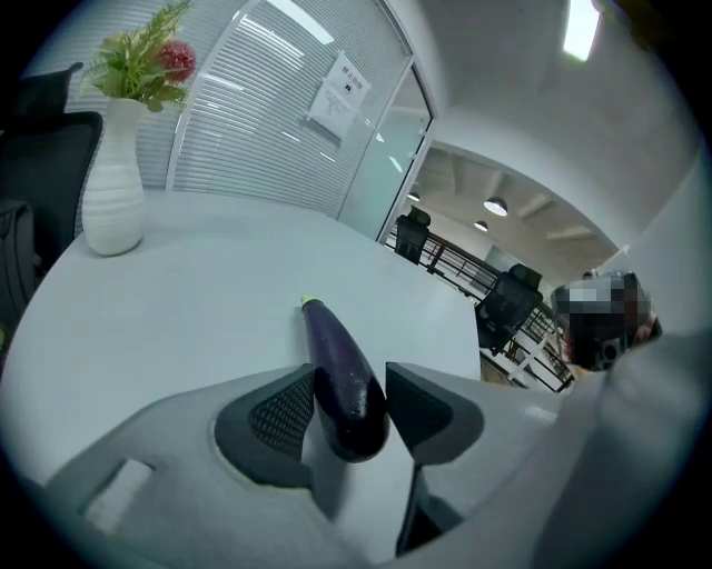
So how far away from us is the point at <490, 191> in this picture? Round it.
3.3 meters
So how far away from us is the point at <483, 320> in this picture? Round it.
1.5 meters
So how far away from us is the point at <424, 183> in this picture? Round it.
4.6 meters
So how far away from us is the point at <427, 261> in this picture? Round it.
2.2 meters
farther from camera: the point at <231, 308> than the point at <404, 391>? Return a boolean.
True
